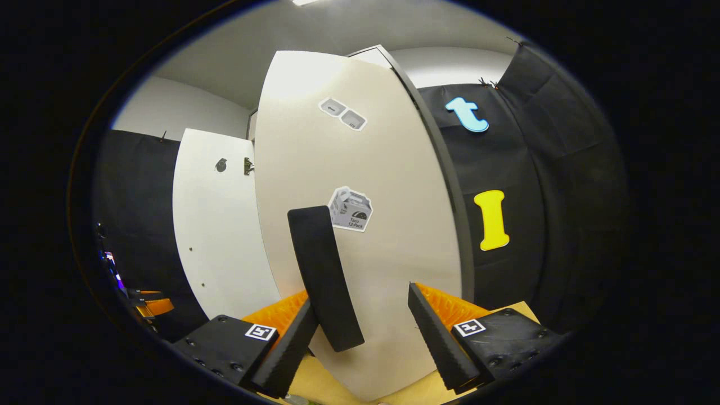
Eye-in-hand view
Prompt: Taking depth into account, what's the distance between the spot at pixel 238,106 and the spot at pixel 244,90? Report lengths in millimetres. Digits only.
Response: 278

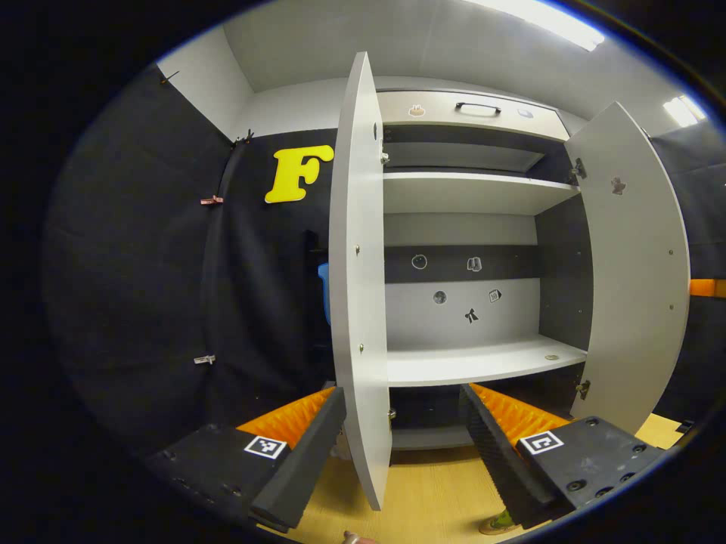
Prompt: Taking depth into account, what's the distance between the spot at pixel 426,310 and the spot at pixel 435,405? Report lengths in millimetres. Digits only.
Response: 337

